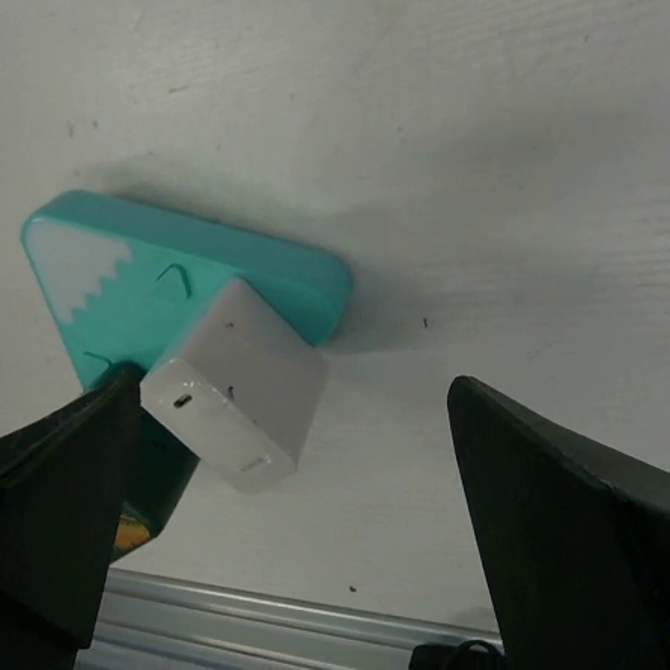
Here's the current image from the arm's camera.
| the white charger depth estimate (cm) | 19 |
| object width the white charger (cm) | 5 |
